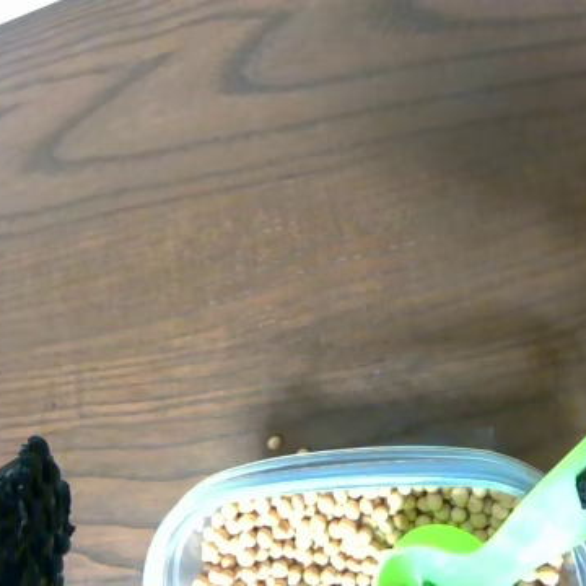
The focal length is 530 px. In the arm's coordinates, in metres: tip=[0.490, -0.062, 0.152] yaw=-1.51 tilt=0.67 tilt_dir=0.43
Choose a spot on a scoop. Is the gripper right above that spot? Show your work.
Scoop: at (438, 555)
Going straight down, the gripper lands at: (384, 441)
Error right in the image ≈ 0.018 m
Error up in the image ≈ -0.036 m
Image right, in the arm's axes = (cos(yaw), sin(yaw)) = (cos(-1.51), sin(-1.51)) = (0.061, -0.998)
Image up, in the arm's axes = (-sin(yaw), cos(yaw)) = (0.998, 0.061)
Move = error right × image right + error up × image up = 0.018 × (0.061, -0.998) + (-0.036) × (0.998, 0.061) = (-0.035, -0.020) m
Target = tip + move = (0.490, -0.062) + (-0.035, -0.020) = (0.455, -0.082) m
Distance to move = √((-0.035)² + (-0.020)²) = 0.040 m
Lined up (within 0.02 m)? 0.040 ≥ 0.02, so no
